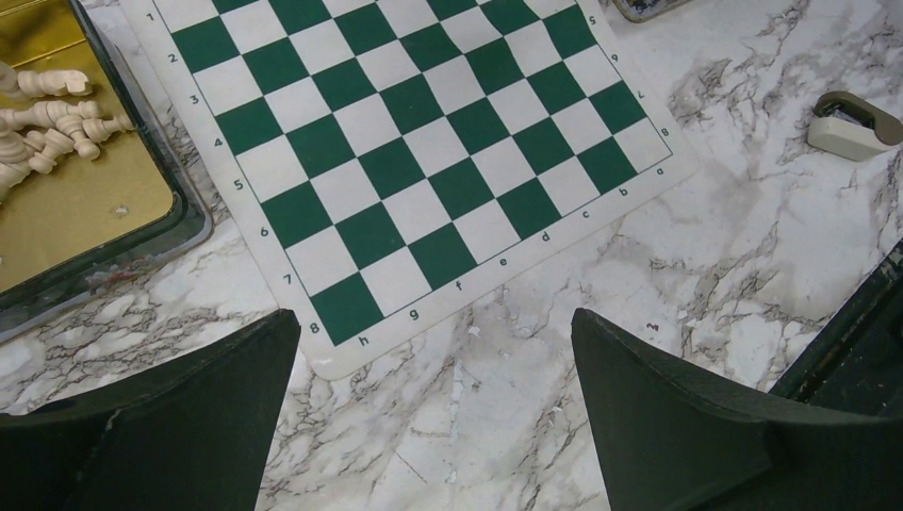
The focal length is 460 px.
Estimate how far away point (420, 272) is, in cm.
32.1
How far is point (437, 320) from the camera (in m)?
0.316
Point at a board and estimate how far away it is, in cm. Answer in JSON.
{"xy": [430, 135], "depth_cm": 34.3}
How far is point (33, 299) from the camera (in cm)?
25.3
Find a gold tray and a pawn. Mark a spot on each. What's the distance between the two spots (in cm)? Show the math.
Gold tray: at (74, 208), depth ≈ 29.7 cm
Pawn: at (61, 144), depth ≈ 29.2 cm
Difference across the image ≈ 4.1 cm
Depth difference = 29.7 - 29.2 = 0.5 cm
Total distance = √(difference across the image² + depth difference²) = √(4.1² + 0.5²) = 4.1 cm
